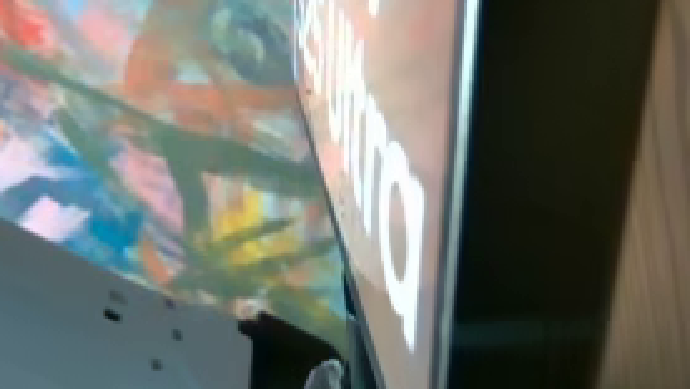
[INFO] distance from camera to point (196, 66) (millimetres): 1012
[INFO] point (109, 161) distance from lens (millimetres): 1177
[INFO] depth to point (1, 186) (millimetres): 1257
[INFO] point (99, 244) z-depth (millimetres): 1340
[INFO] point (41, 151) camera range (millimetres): 1181
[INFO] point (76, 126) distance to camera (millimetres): 1127
